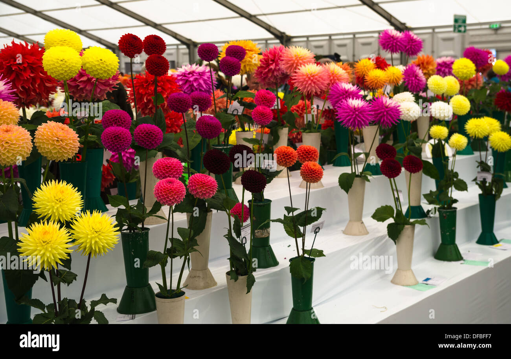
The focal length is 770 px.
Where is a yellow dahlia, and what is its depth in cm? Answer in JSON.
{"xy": [45, 244], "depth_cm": 228.5}
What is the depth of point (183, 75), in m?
3.371
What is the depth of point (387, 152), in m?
3.459
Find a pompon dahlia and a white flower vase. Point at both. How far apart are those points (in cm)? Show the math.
Pompon dahlia: pixel (56, 141), depth ~ 246.1 cm
White flower vase: pixel (405, 258), depth ~ 375.1 cm
Offset across the image ~ 145.0 cm
Depth offset = 375.1 - 246.1 = 129.0 cm
Straight-line distance = sqrt(offset across the image**2 + depth offset**2) = sqrt(145.0**2 + 129.0**2) = 194.1 cm
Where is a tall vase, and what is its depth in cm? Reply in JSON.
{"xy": [136, 274], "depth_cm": 286.2}
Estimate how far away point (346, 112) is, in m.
3.511
